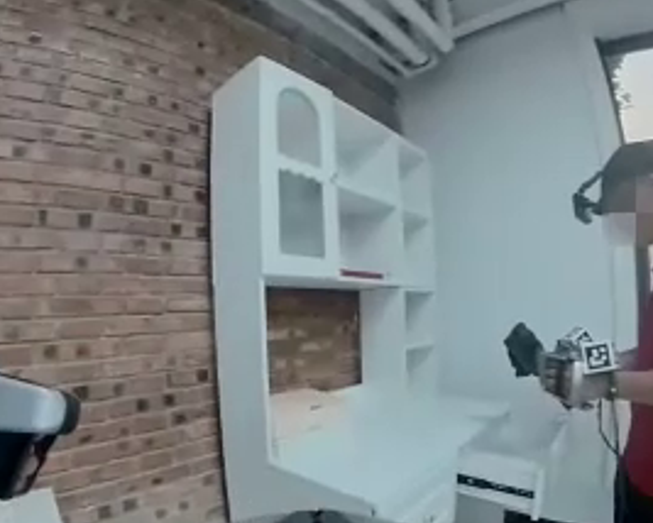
I need to know which of the surface at (x=531, y=328) and the surface at (x=47, y=499) is farther from the camera.
=> The surface at (x=531, y=328).
What's the straight distance from the surface at (x=556, y=446) over to the surface at (x=531, y=328)? Roughly is fine. Don't use digits.
=> Eighty centimetres.
What distance separates the surface at (x=448, y=96) from the camera? Roughly is fine. Don't use digits.
=> Two hundred six centimetres.
what is distance of the surface at (x=6, y=453) to the camera
Roughly is fine. Don't use digits.
=> Seventeen centimetres.
Between the surface at (x=556, y=446) and the surface at (x=319, y=336), which is at greater depth?
=> The surface at (x=319, y=336).
So how far away from us is the surface at (x=228, y=296) in this picture? Roughly is fine. Don't use digits.
=> One hundred six centimetres.
Tell me how far it is between the surface at (x=6, y=453) and the surface at (x=228, y=296). Roughly is fine. Don't use digits.
=> Eighty-nine centimetres.
